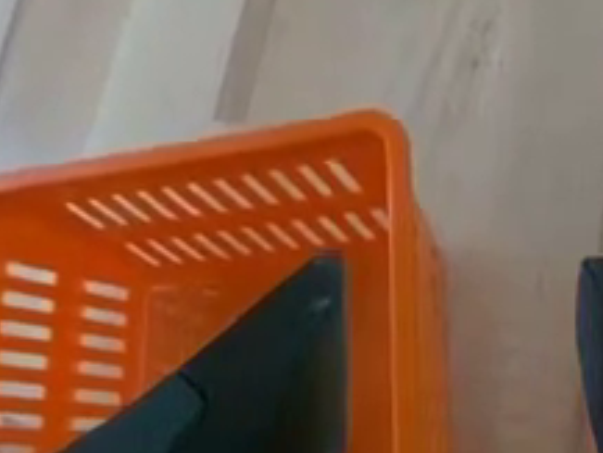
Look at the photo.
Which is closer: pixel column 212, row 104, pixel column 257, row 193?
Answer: Pixel column 257, row 193.
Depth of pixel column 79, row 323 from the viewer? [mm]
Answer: About 240 mm.
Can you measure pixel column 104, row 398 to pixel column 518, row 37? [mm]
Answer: About 143 mm.
